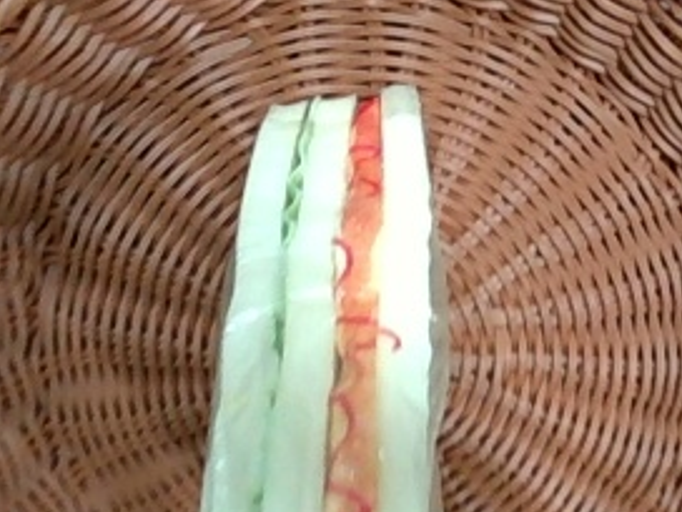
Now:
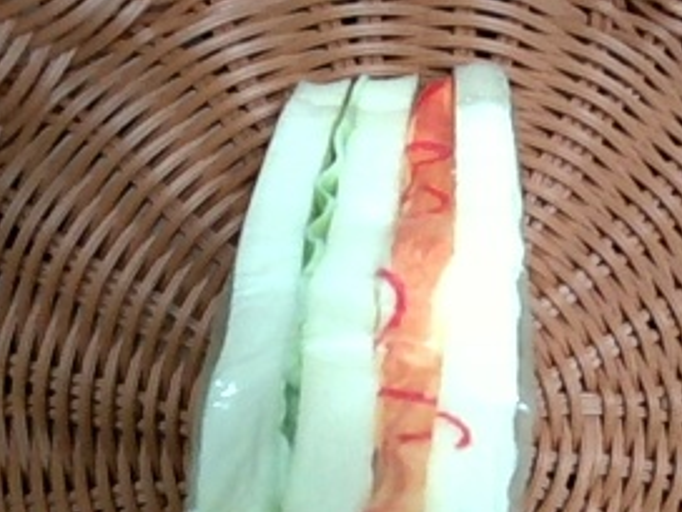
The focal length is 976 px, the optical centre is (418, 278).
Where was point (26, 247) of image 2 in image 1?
[85, 244]
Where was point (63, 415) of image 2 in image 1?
[123, 361]
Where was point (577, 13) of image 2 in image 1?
[462, 28]
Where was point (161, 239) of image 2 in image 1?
[177, 228]
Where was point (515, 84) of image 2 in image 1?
[420, 89]
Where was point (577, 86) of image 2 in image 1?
[465, 83]
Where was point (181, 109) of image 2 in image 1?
[181, 134]
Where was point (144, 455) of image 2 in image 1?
[182, 384]
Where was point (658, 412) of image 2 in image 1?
[550, 319]
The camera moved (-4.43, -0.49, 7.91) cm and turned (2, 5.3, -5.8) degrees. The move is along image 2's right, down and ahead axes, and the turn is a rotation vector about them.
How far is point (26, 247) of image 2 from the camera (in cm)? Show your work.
In image 1: (85, 244)
Lens distortion: small
With the camera's turn undone = (85, 244) rotated by (-2, -5.3, 5.8) degrees = (-15, 238)
Parallax in x = -15 - 26 = -41 px
Pixels from centre = -15 - 418 = -433 px
Depth = (focal length · move right - pixels from centre · move ahead) / parallax = (976 · (-4.43) - (-433) · 7.91) / (-41) = (-4323.68 - (-3425.03)) / (-41) = -898.65 / (-41) = 21.9 cm
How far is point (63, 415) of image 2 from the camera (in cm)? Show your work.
In image 1: (123, 361)
Lens distortion: small
With the camera's turn undone = (123, 361) rotated by (-2, -5.3, 5.8) degrees = (11, 363)
Parallax in x = 11 - 63 = -52 px
Pixels from centre = 11 - 418 = -407 px
Depth = (focal length · move right - pixels from centre · move ahead) / parallax = (976 · (-4.43) - (-407) · 7.91) / (-52) = (-4323.68 - (-3219.37)) / (-52) = -1104.31 / (-52) = 21.2 cm
